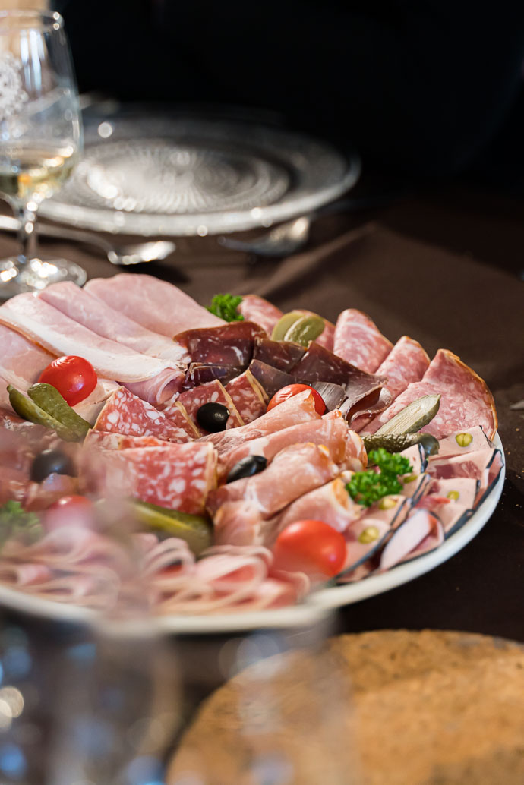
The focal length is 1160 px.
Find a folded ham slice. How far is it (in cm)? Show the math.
Pixel: (152, 304)
Edge pixels: (87, 282), (224, 323)
Apparent size = √((224 - 87)² + (323 - 282)²) = 143 px
Physical size ≈ 8.9 cm
Depth = focal length · physical size / apparent size = 1160 · 8.9 / 143 = 72.2 cm
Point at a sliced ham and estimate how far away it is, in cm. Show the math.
Pixel: (109, 322)
Edge pixels: (43, 289), (184, 361)
Apparent size = √((184 - 43)² + (361 - 289)²) = 158 px
Physical size ≈ 9.5 cm
Depth = focal length · physical size / apparent size = 1160 · 9.5 / 158 = 69.7 cm
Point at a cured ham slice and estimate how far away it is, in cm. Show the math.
Pixel: (297, 435)
Edge pixels: (220, 455), (360, 438)
Apparent size = √((360 - 220)² + (455 - 438)²) = 141 px
Physical size ≈ 7.0 cm
Depth = focal length · physical size / apparent size = 1160 · 7.0 / 141 = 57.6 cm
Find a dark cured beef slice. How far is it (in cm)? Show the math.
Pixel: (222, 343)
Edge pixels: (178, 342), (265, 336)
Apparent size = √((265 - 178)² + (342 - 336)²) = 87 px
Physical size ≈ 5.0 cm
Depth = focal length · physical size / apparent size = 1160 · 5.0 / 87 = 66.7 cm
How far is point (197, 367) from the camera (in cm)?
64.9
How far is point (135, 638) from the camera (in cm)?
43.0
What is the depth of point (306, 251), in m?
0.918
